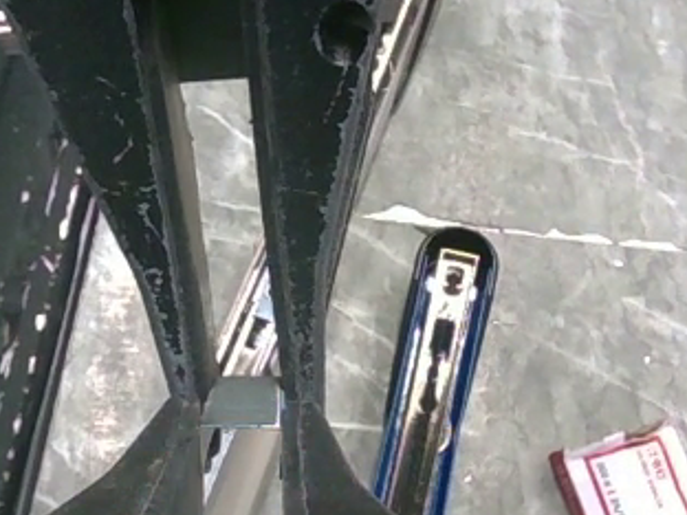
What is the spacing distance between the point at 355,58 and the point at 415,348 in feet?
0.619

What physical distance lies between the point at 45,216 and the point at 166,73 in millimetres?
228

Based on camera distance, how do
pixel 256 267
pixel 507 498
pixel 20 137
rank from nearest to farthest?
pixel 507 498 → pixel 256 267 → pixel 20 137

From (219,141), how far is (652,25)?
17.7 centimetres

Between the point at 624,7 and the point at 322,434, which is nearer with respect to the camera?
the point at 322,434

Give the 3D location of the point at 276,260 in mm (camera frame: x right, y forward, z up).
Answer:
(-11, 149, -1)

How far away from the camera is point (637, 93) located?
14.92 inches

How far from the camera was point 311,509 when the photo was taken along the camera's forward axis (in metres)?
0.096

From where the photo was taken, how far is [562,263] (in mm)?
352

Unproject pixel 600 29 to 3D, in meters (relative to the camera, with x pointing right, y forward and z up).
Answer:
(0.100, 0.390, 0.090)

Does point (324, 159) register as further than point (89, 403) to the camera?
No

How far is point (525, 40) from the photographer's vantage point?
38.9cm

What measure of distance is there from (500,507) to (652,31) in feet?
0.650

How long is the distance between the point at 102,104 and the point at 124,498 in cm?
6.1

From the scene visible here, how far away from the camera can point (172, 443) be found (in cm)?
11.8

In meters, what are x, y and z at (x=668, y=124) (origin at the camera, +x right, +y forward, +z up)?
(0.122, 0.374, 0.050)

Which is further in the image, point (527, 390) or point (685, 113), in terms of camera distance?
point (685, 113)

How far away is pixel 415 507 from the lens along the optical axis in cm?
29.4

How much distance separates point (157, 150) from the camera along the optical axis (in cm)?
14.0

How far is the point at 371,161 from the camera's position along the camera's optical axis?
36.1cm

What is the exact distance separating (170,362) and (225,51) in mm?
64

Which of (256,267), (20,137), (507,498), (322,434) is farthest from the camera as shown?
(20,137)

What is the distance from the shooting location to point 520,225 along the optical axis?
1.175 ft
